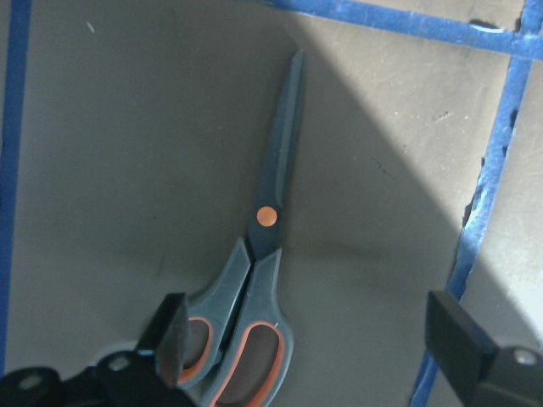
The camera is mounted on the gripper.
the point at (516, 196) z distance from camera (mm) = 194
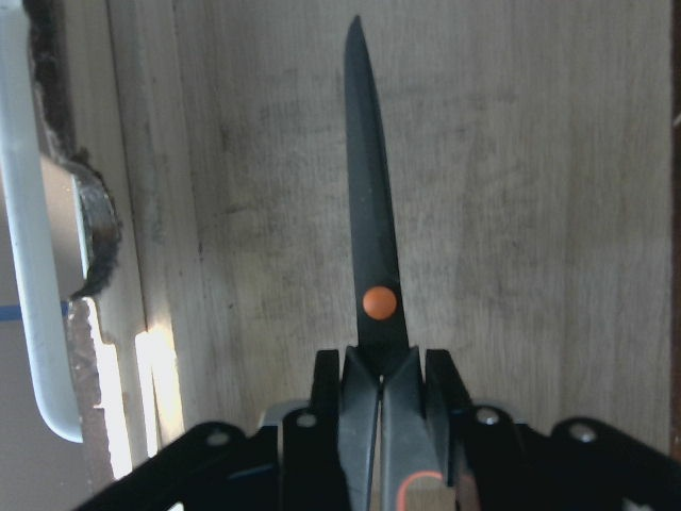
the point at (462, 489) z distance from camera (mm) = 107
